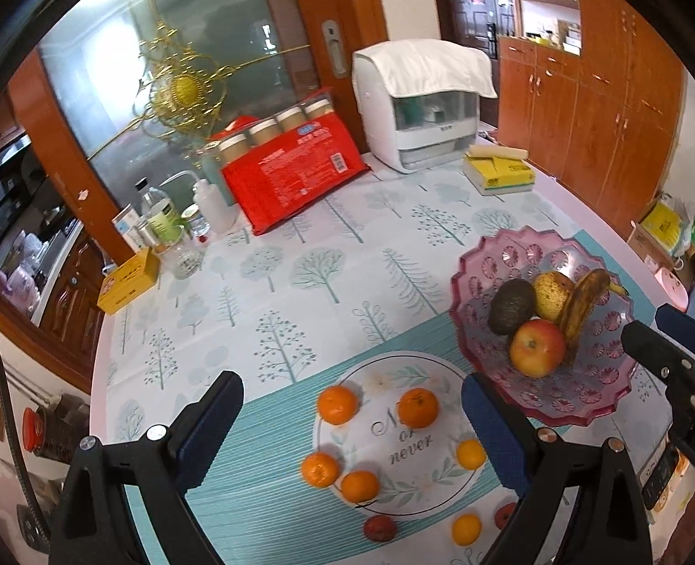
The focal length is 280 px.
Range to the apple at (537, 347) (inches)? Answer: 9.8
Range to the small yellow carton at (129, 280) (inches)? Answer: 19.6
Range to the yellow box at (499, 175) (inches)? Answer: 18.3
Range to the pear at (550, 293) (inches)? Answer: 11.2
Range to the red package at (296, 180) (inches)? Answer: 20.4
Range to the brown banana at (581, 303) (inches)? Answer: 9.4
